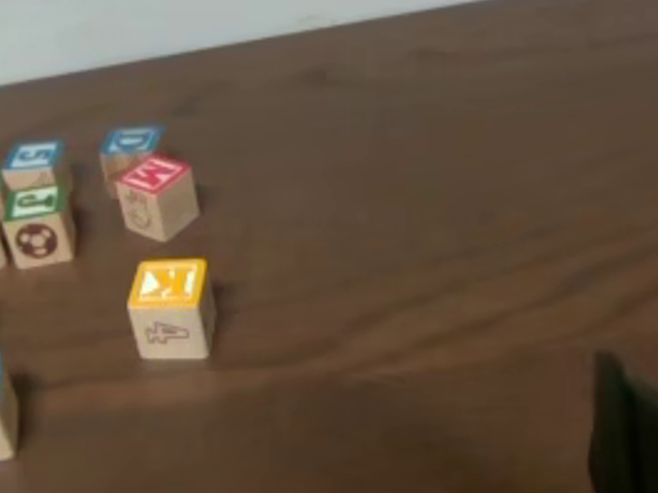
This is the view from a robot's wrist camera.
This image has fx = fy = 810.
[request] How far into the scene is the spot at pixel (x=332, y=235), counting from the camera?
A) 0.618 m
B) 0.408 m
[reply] B
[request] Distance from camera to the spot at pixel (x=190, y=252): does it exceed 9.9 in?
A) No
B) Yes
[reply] B
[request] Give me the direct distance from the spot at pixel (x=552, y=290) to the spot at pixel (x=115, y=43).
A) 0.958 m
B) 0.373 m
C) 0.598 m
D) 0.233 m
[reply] B
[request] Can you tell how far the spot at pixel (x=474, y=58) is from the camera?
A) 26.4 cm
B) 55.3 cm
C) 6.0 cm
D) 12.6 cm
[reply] B
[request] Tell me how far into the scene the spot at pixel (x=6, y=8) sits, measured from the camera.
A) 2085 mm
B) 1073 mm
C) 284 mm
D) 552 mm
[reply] D
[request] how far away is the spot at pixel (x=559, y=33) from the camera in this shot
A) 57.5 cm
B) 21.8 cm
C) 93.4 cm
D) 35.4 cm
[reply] A
